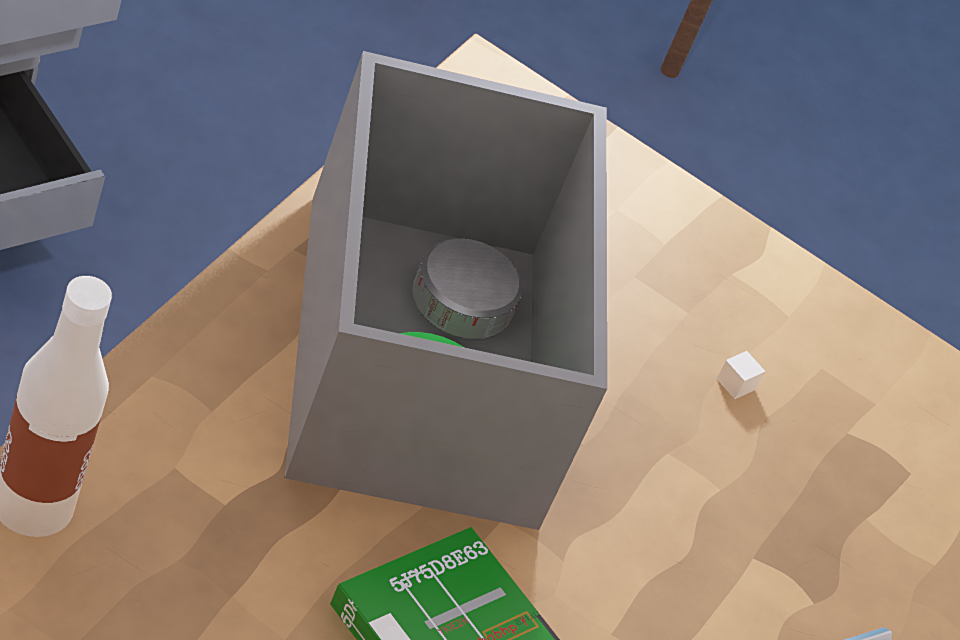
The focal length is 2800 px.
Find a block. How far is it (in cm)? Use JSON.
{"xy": [740, 375], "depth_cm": 228.1}
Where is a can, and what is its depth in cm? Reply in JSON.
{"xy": [467, 288], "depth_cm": 224.0}
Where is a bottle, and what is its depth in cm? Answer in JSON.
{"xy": [56, 417], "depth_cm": 191.0}
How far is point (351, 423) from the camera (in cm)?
205.9
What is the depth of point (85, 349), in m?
1.883
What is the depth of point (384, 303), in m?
2.252
